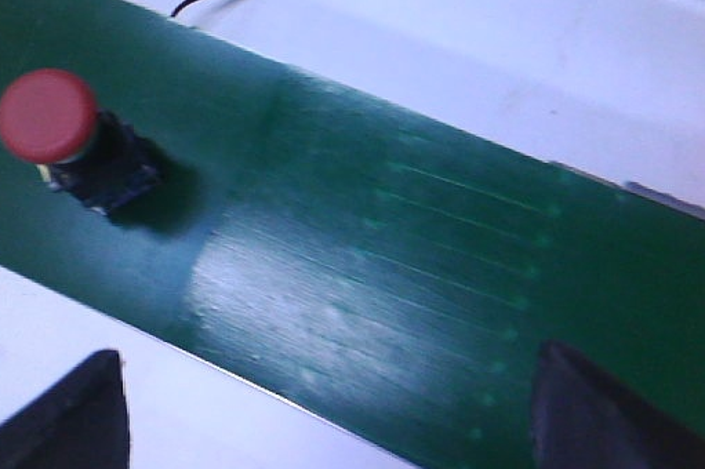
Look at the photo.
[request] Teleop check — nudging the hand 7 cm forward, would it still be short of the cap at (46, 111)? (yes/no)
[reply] yes
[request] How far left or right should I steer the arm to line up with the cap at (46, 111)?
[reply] 11.3 cm left
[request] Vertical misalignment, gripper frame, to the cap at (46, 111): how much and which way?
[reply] 1.5 cm up
